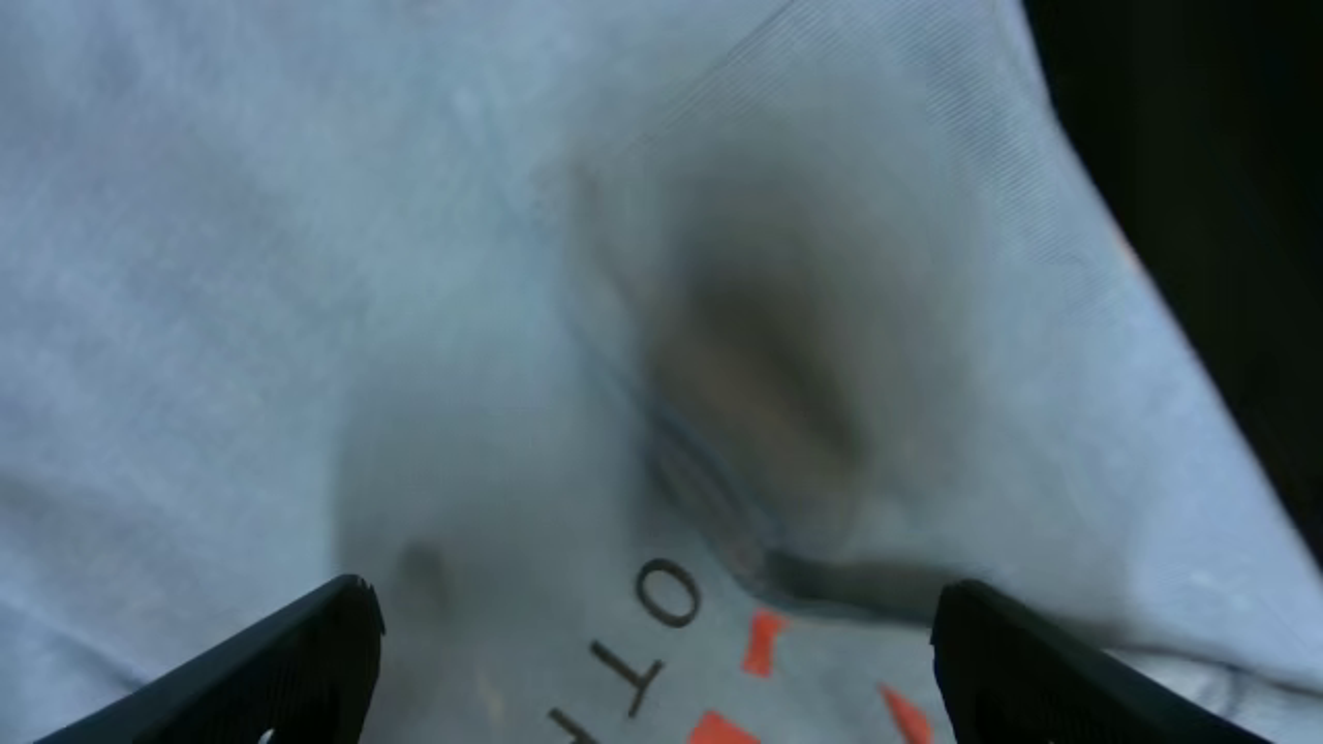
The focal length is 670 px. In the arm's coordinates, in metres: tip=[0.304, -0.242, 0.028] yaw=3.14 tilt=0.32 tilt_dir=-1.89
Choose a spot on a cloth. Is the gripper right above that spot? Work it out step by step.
Cloth: pixel (410, 230)
Spot straight below the gripper: (644, 564)
Gap right in the picture ≈ -0.036 m
Gap up in the picture ≈ 0.055 m
Picture right, in the arm's axes = (cos(yaw), sin(yaw)) = (cos(3.14), sin(3.14)) = (-1.000, 0.002)
Picture up, in the arm's axes = (-sin(yaw), cos(yaw)) = (-0.002, -1.000)
Move = gap right × picture right + gap up × picture up = -0.036 × (-1.000, 0.002) + 0.055 × (-0.002, -1.000) = (0.036, -0.055) m
Goal = tip + move = (0.304, -0.242) + (0.036, -0.055) = (0.340, -0.297) m
Distance to move = √(0.036² + (-0.055)²) = 0.066 m
Lined up (within 0.02 m)? 0.066 ≥ 0.02, so no
